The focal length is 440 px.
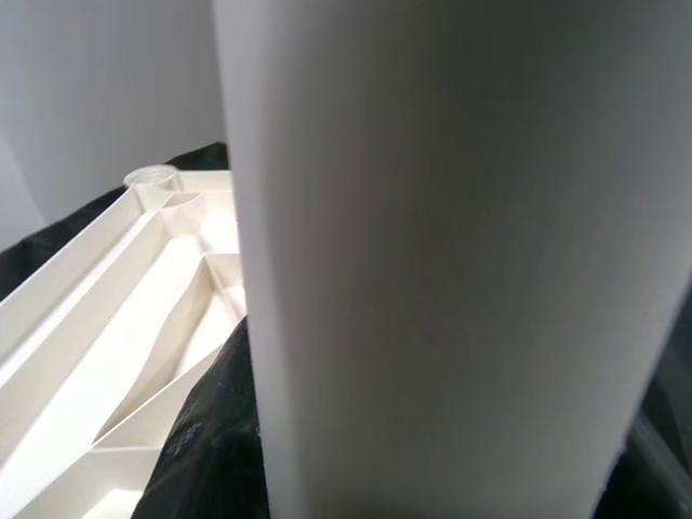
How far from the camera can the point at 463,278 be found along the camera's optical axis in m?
0.049

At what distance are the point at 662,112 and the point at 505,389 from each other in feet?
0.114

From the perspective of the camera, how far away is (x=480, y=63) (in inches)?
1.64

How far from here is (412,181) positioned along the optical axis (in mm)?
46

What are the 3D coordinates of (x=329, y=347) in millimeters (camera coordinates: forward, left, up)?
(55, 2, -12)

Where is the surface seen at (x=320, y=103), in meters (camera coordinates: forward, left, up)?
(0.045, 0.003, 0.015)

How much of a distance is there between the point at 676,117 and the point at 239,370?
0.062 meters

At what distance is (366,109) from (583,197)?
0.024m

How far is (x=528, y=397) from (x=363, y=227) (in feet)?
0.099

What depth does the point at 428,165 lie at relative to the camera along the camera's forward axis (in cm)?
4.5

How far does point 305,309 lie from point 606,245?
35 mm

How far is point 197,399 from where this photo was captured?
64 mm

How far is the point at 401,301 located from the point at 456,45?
0.089 feet

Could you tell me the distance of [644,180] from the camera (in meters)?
0.046

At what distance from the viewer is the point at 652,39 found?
0.136ft

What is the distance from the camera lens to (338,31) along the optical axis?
0.042 meters

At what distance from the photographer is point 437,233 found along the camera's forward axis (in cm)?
4.7

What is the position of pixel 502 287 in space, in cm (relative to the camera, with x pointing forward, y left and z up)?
(4.9, -1.7, -0.4)
